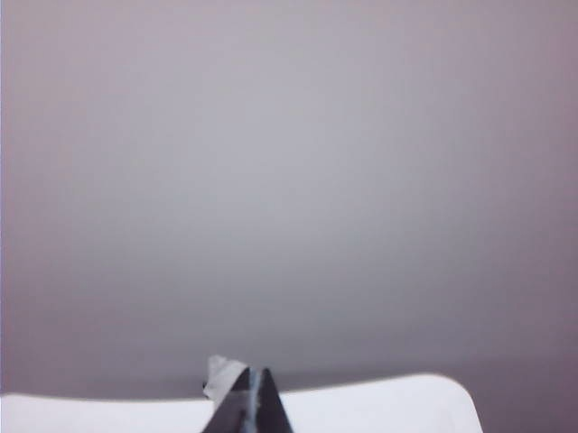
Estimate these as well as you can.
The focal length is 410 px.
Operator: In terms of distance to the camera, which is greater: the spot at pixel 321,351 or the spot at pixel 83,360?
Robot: the spot at pixel 83,360
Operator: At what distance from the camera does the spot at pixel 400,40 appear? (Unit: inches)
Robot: around 26.3 inches
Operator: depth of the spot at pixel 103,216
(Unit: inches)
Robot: around 35.1 inches
